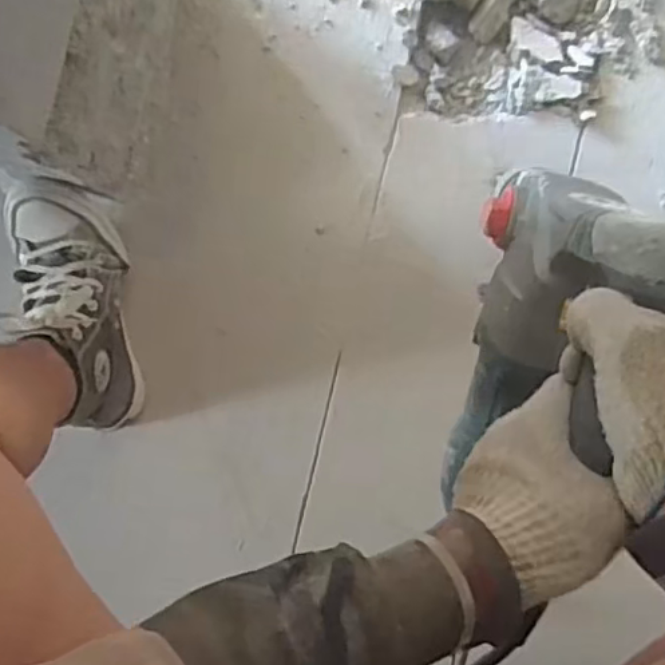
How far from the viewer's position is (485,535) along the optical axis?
0.35m

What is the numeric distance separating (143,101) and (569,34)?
452 mm

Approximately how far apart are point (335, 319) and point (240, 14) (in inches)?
13.68

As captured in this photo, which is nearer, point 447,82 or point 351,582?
point 351,582

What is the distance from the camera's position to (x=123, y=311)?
781mm

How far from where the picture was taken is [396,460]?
753 mm

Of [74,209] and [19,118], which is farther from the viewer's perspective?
[74,209]

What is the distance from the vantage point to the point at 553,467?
35.7cm

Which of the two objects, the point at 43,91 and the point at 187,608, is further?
the point at 43,91

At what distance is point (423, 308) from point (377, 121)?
8.07 inches

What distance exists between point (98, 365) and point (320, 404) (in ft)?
0.72

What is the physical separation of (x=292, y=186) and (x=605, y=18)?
375 mm

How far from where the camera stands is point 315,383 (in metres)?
0.77

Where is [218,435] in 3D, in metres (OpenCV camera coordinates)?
(-0.117, 0.107, 0.778)

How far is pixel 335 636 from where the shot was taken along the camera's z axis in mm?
319

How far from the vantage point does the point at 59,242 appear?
0.74 meters

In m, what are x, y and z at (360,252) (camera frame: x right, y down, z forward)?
(0.029, -0.082, 0.765)

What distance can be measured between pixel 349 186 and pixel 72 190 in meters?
0.27

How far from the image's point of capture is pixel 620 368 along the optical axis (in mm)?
320

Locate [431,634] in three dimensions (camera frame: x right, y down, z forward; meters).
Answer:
(0.045, 0.138, 0.336)

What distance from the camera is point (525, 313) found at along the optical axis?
1.484 ft

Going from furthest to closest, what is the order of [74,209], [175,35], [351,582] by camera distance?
[175,35], [74,209], [351,582]

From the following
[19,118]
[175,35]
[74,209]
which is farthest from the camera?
[175,35]
